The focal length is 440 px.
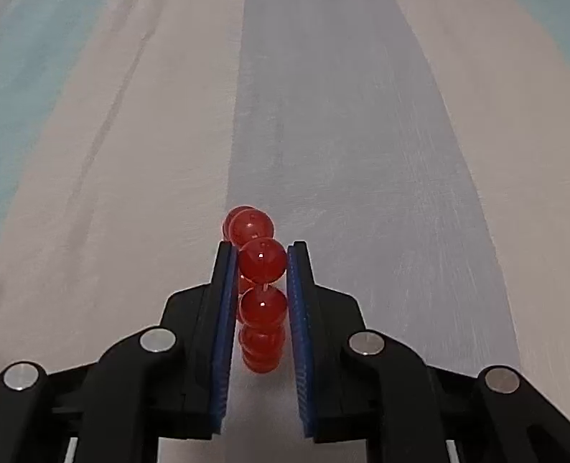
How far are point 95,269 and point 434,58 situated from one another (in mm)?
289

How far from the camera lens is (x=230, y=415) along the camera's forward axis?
0.194 meters

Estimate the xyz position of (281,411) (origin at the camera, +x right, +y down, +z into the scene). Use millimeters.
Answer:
(-1, 85, 196)

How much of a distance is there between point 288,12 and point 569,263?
0.304 metres

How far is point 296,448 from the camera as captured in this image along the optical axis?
0.187 meters

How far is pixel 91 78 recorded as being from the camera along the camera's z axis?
0.318m

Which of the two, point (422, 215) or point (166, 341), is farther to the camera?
point (422, 215)

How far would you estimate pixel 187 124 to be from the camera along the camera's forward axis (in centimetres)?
28.6

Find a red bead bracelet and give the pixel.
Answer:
(259, 263)

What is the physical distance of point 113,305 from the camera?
0.723ft

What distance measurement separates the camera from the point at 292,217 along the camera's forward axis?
24.7 cm

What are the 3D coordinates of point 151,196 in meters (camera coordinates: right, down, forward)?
(-0.080, -0.020, 0.256)

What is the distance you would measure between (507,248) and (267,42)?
0.240 metres

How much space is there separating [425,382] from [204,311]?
1.81 inches

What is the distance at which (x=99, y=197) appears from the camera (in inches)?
10.04

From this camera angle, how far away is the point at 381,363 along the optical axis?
7.5 cm

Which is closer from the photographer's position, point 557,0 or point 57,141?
point 57,141
